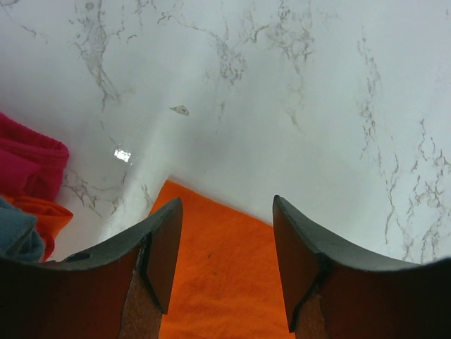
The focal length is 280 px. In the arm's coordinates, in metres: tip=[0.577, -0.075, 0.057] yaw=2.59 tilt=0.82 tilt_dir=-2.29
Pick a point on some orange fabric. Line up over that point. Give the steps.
Orange fabric: at (227, 296)
Where the gripper would land: (216, 193)
Gap right in the image ≈ 0.008 m
Gap up in the image ≈ -0.074 m
Image right, in the arm's axes = (cos(yaw), sin(yaw)) = (cos(2.59), sin(2.59)) = (-0.852, 0.524)
Image up, in the arm's axes = (-sin(yaw), cos(yaw)) = (-0.524, -0.852)
Move = gap right × image right + gap up × image up = 0.008 × (-0.852, 0.524) + (-0.074) × (-0.524, -0.852) = (0.032, 0.067) m
Target = tip + move = (0.577, -0.075) + (0.032, 0.067) = (0.609, -0.008) m
Length of the move = √(0.032² + 0.067²) = 0.074 m
Lined up before moving (within 0.02 m)? 0.074 ≥ 0.02, so no
